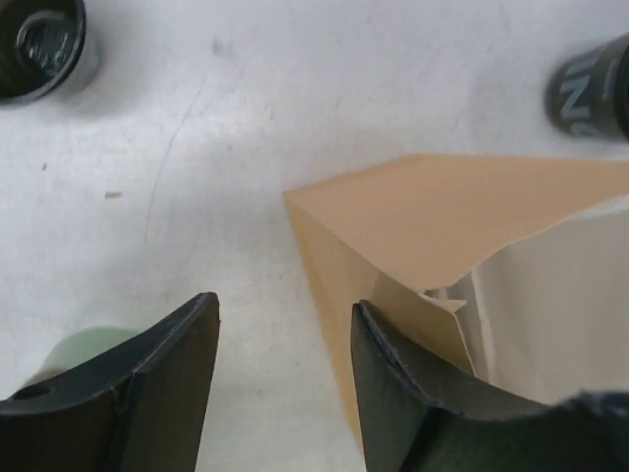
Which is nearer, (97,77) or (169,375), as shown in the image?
(169,375)

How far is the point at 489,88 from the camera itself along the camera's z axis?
0.372 metres

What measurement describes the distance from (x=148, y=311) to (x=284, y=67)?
0.209 metres

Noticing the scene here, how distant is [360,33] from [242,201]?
150 millimetres

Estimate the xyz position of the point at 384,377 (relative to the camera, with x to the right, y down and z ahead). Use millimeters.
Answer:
(14, 27, 90)

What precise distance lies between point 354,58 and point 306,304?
0.191 meters

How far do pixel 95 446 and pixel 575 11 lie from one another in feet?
1.445

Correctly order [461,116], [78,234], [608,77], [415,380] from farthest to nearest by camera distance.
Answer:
[461,116], [78,234], [608,77], [415,380]

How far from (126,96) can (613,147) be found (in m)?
0.392

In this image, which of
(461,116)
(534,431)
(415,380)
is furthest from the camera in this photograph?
(461,116)

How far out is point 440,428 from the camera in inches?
2.05

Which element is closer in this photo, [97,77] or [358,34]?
[97,77]

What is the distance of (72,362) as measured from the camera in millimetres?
297

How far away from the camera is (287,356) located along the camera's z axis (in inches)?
14.95

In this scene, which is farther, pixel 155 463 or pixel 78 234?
pixel 78 234

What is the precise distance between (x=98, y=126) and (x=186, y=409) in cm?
27.4

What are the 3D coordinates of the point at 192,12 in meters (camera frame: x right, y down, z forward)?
(-0.084, -0.154, 0.321)

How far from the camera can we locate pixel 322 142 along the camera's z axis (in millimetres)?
355

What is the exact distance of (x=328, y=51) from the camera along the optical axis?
344mm

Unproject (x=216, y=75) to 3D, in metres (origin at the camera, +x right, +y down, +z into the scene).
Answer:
(-0.070, -0.114, 0.332)

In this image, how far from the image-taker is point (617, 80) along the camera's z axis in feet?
0.961

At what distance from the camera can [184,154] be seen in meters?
0.337

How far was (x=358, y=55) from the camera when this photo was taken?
13.71 inches
